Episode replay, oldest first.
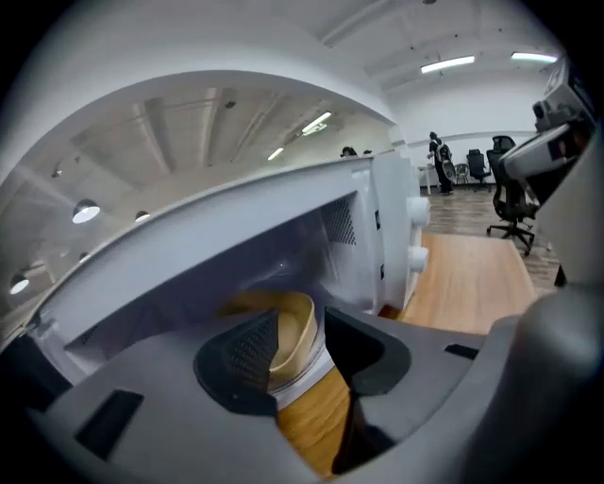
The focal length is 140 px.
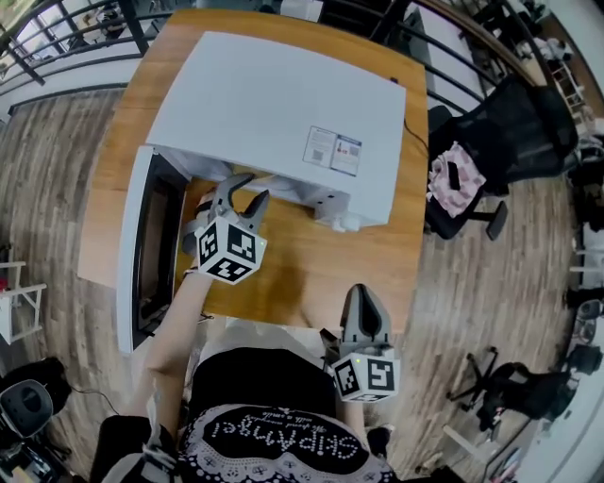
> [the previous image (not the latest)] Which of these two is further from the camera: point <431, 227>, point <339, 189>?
point <431, 227>
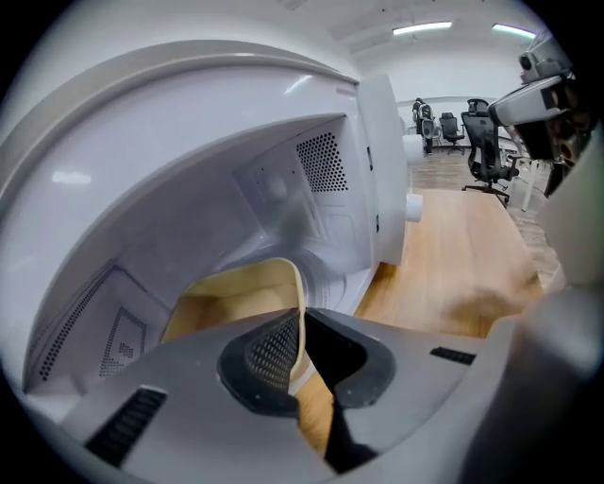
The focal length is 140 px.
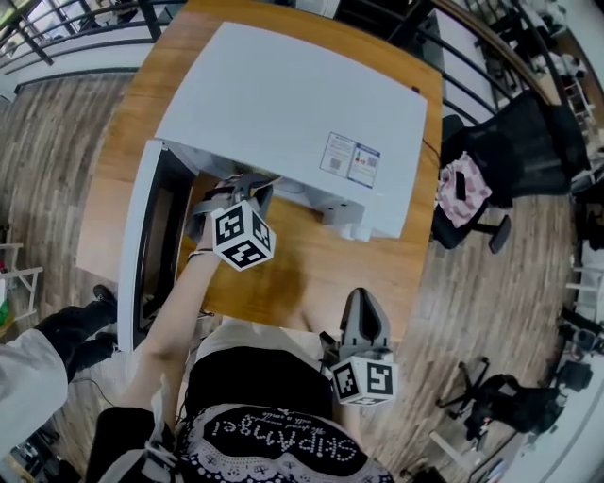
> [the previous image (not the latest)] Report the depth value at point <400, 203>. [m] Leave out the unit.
0.15
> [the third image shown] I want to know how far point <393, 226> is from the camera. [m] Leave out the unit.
0.17
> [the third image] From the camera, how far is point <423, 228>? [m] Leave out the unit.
0.25
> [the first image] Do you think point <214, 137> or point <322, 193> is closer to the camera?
point <322, 193>
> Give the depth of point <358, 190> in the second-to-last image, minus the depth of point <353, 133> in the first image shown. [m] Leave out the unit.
-3.83
